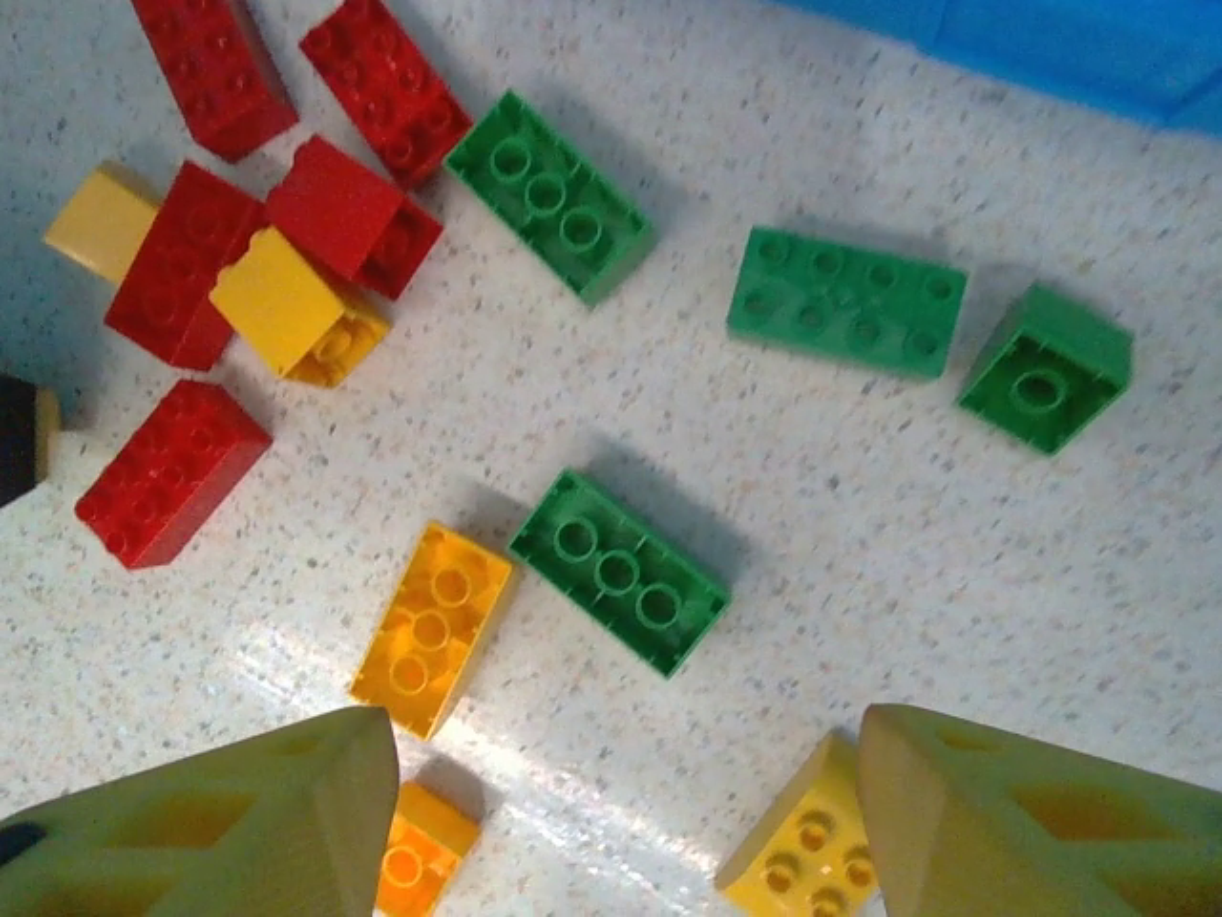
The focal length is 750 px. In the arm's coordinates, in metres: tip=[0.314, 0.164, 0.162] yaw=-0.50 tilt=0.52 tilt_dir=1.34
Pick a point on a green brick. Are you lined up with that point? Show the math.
Green brick: pixel (520, 167)
Spot straight below the gripper: (692, 598)
Offset right in the picture ≈ -0.051 m
Offset up in the picture ≈ 0.136 m
Picture right, in the arm's axes = (cos(yaw), sin(yaw)) = (cos(-0.50), sin(-0.50)) = (0.878, -0.479)
Picture up, in the arm's axes = (-sin(yaw), cos(yaw)) = (0.479, 0.878)
Move = offset right × picture right + offset up × picture up = -0.051 × (0.878, -0.479) + 0.136 × (0.479, 0.878) = (0.020, 0.144) m
Goal = tip + move = (0.314, 0.164) + (0.020, 0.144) = (0.334, 0.308) m
Length of the move = √(0.020² + 0.144²) = 0.145 m
Lined up (within 0.02 m)? 0.145 ≥ 0.02, so no
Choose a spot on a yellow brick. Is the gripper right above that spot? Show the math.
Yellow brick: pixel (312, 325)
Spot straight below the gripper: (692, 598)
Offset right in the picture ≈ -0.115 m
Offset up in the picture ≈ 0.085 m
Picture right, in the arm's axes = (cos(yaw), sin(yaw)) = (cos(-0.50), sin(-0.50)) = (0.878, -0.479)
Picture up, in the arm's axes = (-sin(yaw), cos(yaw)) = (0.479, 0.878)
Move = offset right × picture right + offset up × picture up = -0.115 × (0.878, -0.479) + 0.085 × (0.479, 0.878) = (-0.060, 0.130) m
Goal = tip + move = (0.314, 0.164) + (-0.060, 0.130) = (0.254, 0.294) m
Length of the move = √((-0.060)² + 0.130²) = 0.143 m
Lined up (within 0.02 m)? 0.143 ≥ 0.02, so no
